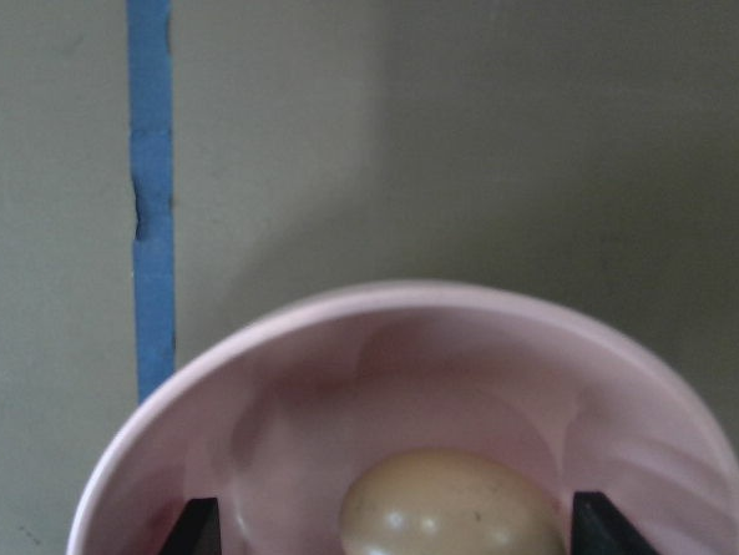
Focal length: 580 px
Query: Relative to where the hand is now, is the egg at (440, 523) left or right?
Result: right
